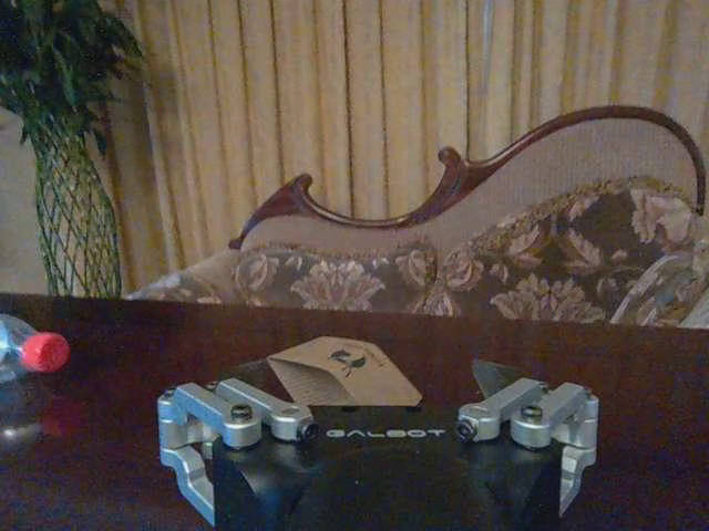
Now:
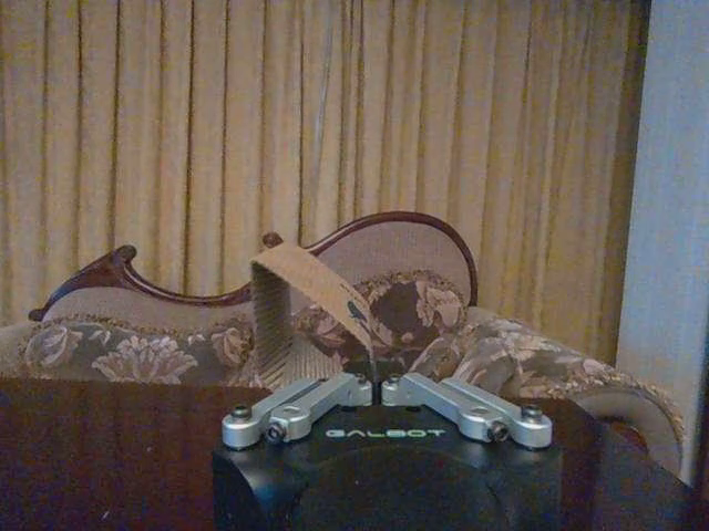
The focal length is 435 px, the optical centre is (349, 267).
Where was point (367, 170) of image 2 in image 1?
[547, 63]
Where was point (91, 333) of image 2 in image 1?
[286, 259]
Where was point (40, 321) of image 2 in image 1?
[240, 249]
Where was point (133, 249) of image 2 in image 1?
[309, 177]
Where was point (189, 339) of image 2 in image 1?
[374, 262]
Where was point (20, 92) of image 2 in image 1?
[192, 36]
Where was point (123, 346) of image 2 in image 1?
[315, 271]
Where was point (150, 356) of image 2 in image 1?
[339, 280]
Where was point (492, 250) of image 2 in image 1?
out of view
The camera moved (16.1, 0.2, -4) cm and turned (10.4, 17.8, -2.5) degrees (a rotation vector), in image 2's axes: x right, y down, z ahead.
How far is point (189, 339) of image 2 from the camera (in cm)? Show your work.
Same point in image 1: (374, 262)
Lens distortion: small
Corrected for the turn = (374, 262) rotated by (-10.4, -17.8, 2.5) degrees = (234, 342)
Shift in x = 234 - 189 = 45 px
Pixels from centre = 234 - 349 = -115 px
Depth = (focal length * move right - pixels from centre * move ahead) / shift = (435 * 16.1 - (-115) * (-4)) / 45 = (7003.5 - 460) / 45 = 6543.5 / 45 = 145.4 cm
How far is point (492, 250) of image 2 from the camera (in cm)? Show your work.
Same point in image 1: out of view, so can't triangulate
Depth: about 226.3 cm
